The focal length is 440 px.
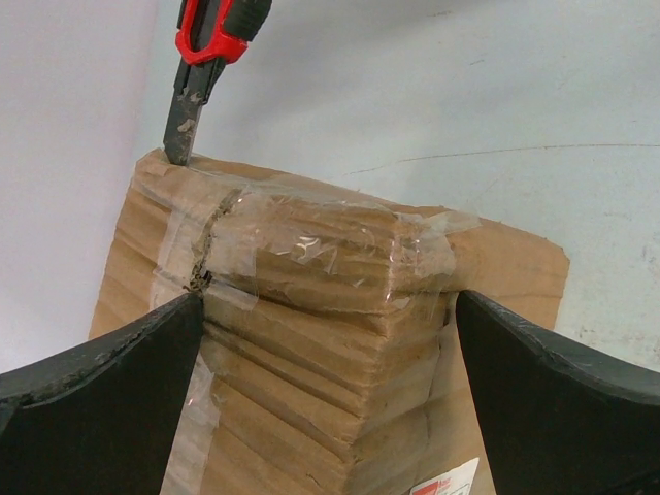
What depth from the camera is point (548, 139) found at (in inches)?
11.00

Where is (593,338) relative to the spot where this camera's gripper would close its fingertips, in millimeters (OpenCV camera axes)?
(152, 34, 101)

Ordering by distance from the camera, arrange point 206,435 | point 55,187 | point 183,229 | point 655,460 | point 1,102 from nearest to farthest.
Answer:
point 655,460 < point 206,435 < point 183,229 < point 1,102 < point 55,187

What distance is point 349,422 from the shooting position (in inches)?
4.56

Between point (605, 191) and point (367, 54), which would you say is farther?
point (367, 54)

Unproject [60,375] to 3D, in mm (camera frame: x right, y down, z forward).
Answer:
(-48, 23, 78)

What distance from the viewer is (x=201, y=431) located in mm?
144

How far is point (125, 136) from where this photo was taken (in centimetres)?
62.1

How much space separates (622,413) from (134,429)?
3.74 inches

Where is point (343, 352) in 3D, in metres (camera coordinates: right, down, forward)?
(0.004, 0.028, 0.119)

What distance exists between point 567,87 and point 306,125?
0.219 metres

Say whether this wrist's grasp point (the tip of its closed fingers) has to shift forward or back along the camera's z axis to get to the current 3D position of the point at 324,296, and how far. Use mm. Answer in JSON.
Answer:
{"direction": "back", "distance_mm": 29}

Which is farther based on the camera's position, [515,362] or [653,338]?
[653,338]

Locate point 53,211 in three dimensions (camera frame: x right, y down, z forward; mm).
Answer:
(-350, -45, 559)

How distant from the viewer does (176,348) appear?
125 mm

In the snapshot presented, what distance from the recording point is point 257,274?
0.442 ft

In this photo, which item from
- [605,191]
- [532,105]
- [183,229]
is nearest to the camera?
[183,229]

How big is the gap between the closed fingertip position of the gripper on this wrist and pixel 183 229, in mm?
60

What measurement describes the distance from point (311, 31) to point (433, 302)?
374 millimetres

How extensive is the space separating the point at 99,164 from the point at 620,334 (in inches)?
24.06

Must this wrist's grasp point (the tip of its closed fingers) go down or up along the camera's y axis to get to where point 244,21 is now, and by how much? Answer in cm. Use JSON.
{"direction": "up", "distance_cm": 10.1}

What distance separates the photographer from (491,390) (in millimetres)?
115

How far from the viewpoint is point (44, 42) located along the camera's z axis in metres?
0.536

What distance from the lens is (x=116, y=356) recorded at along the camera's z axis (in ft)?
0.298

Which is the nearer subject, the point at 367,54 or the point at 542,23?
the point at 542,23

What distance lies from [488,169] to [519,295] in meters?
0.131

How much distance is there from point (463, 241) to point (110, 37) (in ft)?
2.071
